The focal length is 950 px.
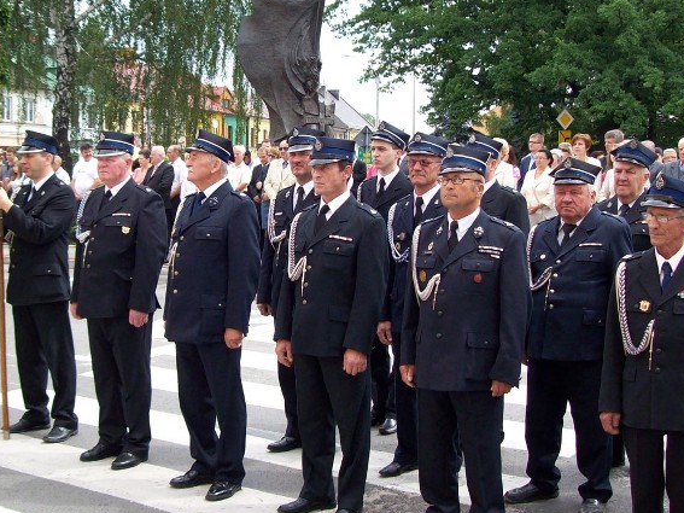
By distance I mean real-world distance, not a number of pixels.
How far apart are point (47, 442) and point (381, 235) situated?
3.28 meters

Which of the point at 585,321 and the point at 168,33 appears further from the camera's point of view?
the point at 168,33

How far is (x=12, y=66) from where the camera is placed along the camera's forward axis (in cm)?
2676

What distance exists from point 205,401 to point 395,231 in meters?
1.94

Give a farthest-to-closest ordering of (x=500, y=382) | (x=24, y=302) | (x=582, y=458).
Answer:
(x=24, y=302) → (x=582, y=458) → (x=500, y=382)

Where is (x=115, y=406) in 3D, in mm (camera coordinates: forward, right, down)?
(6834, -1643, 1084)

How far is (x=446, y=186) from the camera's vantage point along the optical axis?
206 inches

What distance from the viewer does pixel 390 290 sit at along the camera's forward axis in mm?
7065

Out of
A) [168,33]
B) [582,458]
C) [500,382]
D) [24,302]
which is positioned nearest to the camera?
[500,382]

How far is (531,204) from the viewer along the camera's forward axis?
14.2m

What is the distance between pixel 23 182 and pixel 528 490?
459 centimetres

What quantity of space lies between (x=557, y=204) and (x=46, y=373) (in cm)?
423

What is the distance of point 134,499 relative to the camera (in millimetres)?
5933

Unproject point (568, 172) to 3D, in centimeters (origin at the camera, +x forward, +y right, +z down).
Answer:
(599, 142, -53)

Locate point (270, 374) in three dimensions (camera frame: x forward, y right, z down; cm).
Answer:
(951, -71, 118)

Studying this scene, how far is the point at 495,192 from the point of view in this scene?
7.15 meters

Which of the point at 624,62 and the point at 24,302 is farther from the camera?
the point at 624,62

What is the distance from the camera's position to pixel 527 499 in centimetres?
604

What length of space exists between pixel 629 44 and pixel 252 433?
911 inches

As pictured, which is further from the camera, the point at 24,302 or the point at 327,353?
the point at 24,302

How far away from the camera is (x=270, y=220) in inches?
297

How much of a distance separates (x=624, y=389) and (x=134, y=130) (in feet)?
88.4

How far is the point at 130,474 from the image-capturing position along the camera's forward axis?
6430mm
